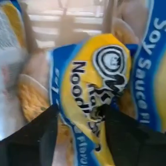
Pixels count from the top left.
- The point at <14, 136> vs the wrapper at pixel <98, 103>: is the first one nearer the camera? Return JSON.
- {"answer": true}
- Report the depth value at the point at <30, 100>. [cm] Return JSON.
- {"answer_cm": 10.3}
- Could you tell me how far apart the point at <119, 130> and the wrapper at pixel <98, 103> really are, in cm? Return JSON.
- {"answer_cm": 2.0}
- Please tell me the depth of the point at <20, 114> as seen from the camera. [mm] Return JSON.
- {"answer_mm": 109}
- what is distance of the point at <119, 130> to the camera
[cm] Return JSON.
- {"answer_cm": 8.3}
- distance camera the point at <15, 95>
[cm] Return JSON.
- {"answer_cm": 10.6}
